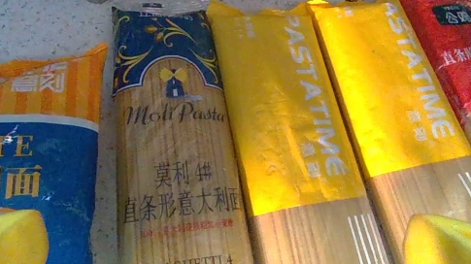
Counting pixel columns from the left edge, does the yellow spaghetti pack located at 296,173 sit in a higher-numbered column than the dark blue spaghetti pack located at 175,182?
Yes.
If you cut out the yellow spaghetti pack located at 296,173 and the dark blue spaghetti pack located at 175,182 and pasted them in a row reversing their left-to-right order, which would be leftmost, the yellow spaghetti pack located at 296,173 or the dark blue spaghetti pack located at 175,182?
The yellow spaghetti pack.
